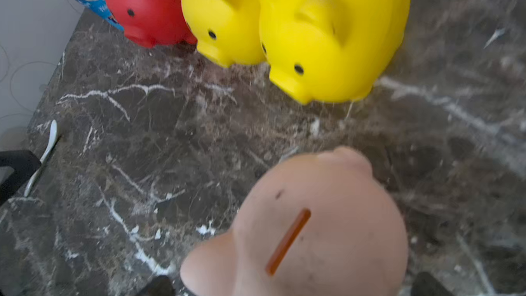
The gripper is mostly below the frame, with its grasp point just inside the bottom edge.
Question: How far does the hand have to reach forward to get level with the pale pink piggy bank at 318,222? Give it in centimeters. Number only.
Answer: 3.0

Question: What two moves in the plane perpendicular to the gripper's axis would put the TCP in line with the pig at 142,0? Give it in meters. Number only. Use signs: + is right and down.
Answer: -0.162, -0.089

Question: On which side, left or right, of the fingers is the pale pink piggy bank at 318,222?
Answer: right

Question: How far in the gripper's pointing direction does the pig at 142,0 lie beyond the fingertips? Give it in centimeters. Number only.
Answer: 24.6

